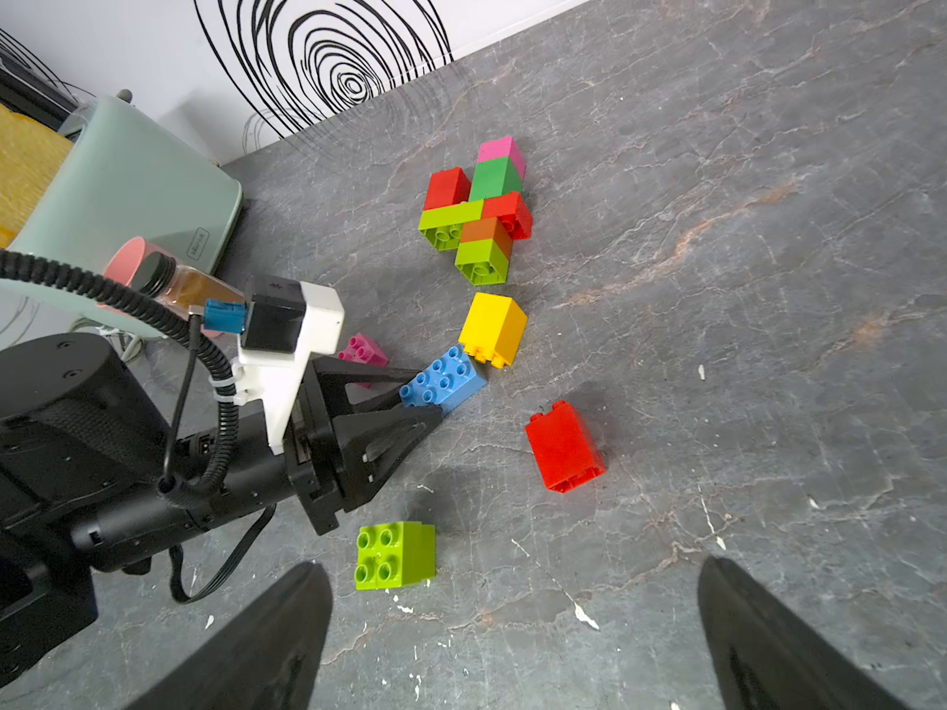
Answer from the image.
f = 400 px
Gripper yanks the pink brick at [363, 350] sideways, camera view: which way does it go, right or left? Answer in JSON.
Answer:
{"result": "right"}
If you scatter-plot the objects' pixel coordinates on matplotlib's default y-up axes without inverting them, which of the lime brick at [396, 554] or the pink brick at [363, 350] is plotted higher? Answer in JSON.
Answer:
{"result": "the lime brick"}
